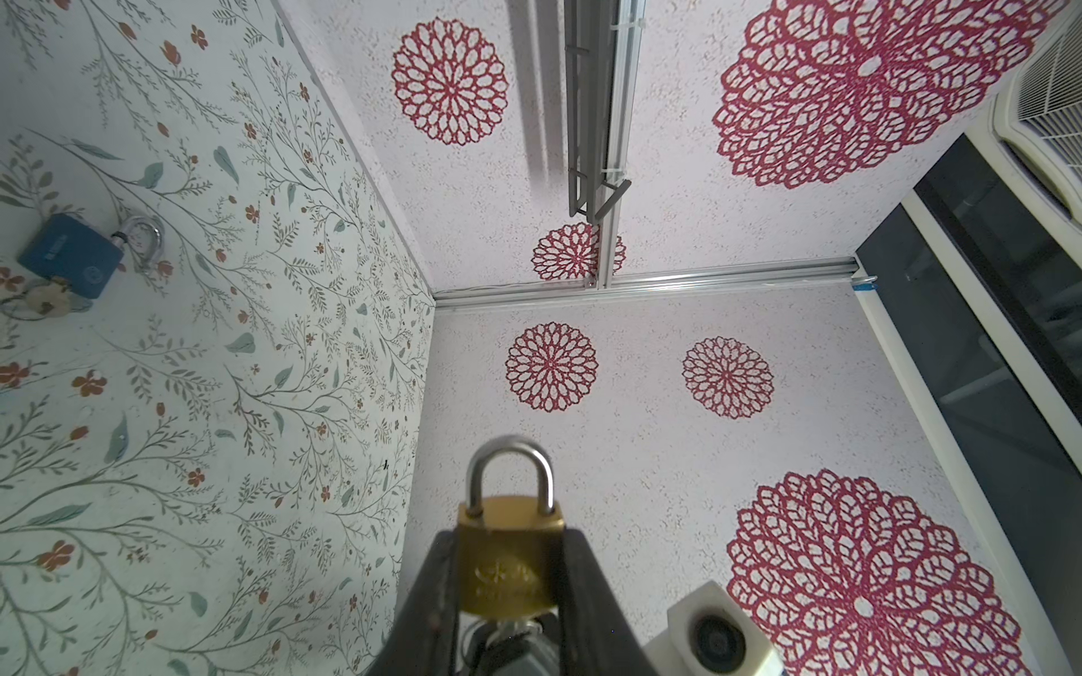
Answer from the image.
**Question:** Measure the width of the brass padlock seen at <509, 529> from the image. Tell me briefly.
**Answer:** The true width of the brass padlock seen at <509, 529> is 0.023 m.

